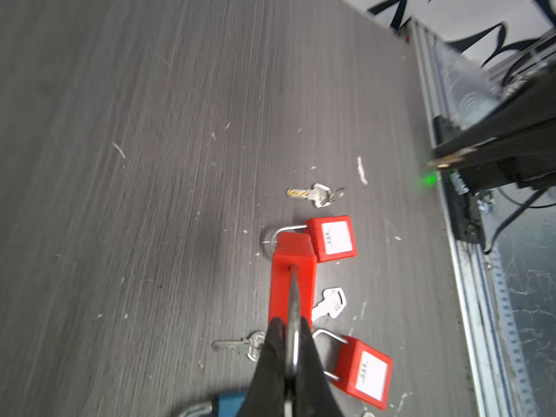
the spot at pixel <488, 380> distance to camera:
29.4 centimetres
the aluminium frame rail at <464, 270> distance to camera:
32.7 centimetres
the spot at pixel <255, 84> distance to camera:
25.0 centimetres
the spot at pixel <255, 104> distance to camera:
24.3 centimetres
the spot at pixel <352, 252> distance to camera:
22.5 centimetres
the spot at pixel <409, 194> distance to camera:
31.6 centimetres
